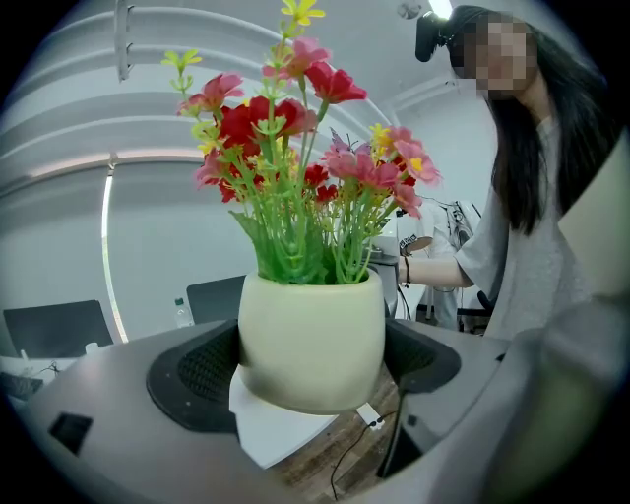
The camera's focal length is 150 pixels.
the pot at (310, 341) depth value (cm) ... 6
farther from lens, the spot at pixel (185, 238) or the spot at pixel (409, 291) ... spot at pixel (409, 291)
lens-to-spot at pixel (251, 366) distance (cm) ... 6
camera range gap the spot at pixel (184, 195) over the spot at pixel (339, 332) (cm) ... 60
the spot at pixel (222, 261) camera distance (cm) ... 80
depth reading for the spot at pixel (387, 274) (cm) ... 17
